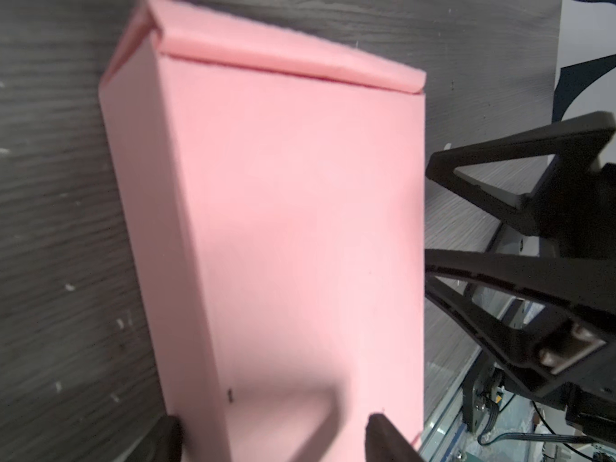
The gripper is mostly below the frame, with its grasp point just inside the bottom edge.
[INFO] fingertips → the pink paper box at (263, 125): 3 inches
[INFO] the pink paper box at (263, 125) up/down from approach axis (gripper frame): 3 inches up
